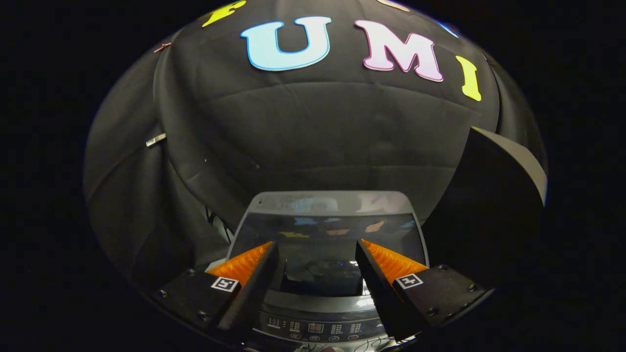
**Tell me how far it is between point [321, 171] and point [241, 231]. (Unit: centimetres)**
43.8 cm

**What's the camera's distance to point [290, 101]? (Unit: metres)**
0.475 m

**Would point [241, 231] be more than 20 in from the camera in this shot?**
no

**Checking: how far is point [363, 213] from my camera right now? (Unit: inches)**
11.9 in

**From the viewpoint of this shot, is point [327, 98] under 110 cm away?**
yes

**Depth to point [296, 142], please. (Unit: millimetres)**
574 mm

